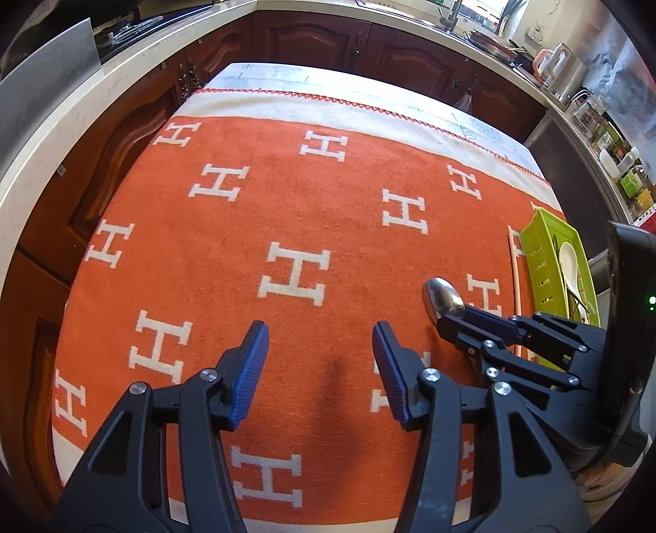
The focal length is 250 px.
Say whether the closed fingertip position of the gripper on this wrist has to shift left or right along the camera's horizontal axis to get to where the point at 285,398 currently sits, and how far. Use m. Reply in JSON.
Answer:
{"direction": "left", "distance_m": 0.023}

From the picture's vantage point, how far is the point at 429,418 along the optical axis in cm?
5.9

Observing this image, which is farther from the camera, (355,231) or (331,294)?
(355,231)

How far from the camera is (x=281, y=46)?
581mm

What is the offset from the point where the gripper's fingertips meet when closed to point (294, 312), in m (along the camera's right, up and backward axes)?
(-0.018, -0.003, -0.040)

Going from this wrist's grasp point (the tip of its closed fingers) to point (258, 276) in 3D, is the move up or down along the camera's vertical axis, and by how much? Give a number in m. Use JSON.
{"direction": "up", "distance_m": 0.022}

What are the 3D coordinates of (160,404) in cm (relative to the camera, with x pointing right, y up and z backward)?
(-5.6, -5.0, -6.3)

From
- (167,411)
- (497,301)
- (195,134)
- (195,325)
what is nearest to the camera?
(167,411)

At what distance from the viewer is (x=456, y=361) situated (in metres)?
0.17

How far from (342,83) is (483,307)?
0.38 metres

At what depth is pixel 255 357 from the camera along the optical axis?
0.10 metres

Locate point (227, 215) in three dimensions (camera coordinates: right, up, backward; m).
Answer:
(-0.077, 0.036, -0.196)

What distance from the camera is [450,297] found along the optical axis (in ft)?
0.58

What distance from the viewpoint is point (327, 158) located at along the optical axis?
24.2 cm

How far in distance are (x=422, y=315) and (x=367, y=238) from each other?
7.7 cm

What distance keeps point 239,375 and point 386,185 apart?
0.22m

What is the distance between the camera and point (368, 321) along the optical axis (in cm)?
17.6

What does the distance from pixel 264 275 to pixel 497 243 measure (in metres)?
0.24

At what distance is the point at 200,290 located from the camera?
0.17m

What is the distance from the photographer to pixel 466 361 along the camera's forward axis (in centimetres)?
17.0

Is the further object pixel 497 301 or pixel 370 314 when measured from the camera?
pixel 497 301

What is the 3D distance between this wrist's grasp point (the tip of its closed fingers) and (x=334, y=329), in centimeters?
4.3

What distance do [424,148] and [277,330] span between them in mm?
275

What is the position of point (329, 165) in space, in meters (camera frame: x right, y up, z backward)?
(0.007, 0.091, -0.238)

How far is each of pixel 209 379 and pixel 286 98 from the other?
0.34 meters

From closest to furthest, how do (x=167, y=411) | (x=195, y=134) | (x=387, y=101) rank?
(x=167, y=411) → (x=195, y=134) → (x=387, y=101)
